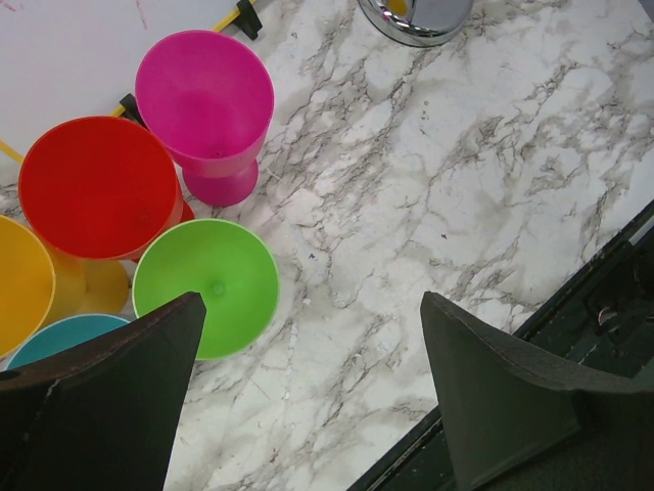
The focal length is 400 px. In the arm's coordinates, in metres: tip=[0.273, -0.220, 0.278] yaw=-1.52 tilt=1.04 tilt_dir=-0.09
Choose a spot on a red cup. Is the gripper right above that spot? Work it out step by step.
Red cup: at (100, 193)
Going straight down, the gripper lands at: (264, 307)
Gap right in the image: about -0.122 m
Gap up in the image: about 0.076 m
Image right, in the arm's axes = (cos(yaw), sin(yaw)) = (cos(-1.52), sin(-1.52)) = (0.051, -0.999)
Image up, in the arm's axes = (-sin(yaw), cos(yaw)) = (0.999, 0.051)
Move = gap right * image right + gap up * image up = -0.122 * (0.051, -0.999) + 0.076 * (0.999, 0.051) = (0.070, 0.126) m
New position = tip + move = (0.273, -0.220) + (0.070, 0.126) = (0.343, -0.094) m
Length of the move = sqrt(0.070^2 + 0.126^2) = 0.144 m
Lined up (within 0.02 m)? 0.144 >= 0.02, so no
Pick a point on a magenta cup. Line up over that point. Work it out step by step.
Magenta cup: at (205, 96)
Going straight down, the gripper lands at: (264, 307)
Gap right in the image: about -0.056 m
Gap up in the image: about 0.157 m
Image right, in the arm's axes = (cos(yaw), sin(yaw)) = (cos(-1.52), sin(-1.52)) = (0.051, -0.999)
Image up, in the arm's axes = (-sin(yaw), cos(yaw)) = (0.999, 0.051)
Move = gap right * image right + gap up * image up = -0.056 * (0.051, -0.999) + 0.157 * (0.999, 0.051) = (0.154, 0.064) m
New position = tip + move = (0.273, -0.220) + (0.154, 0.064) = (0.427, -0.156) m
Length of the move = sqrt(0.154^2 + 0.064^2) = 0.167 m
Already lined up (within 0.02 m)? 0.167 >= 0.02, so no
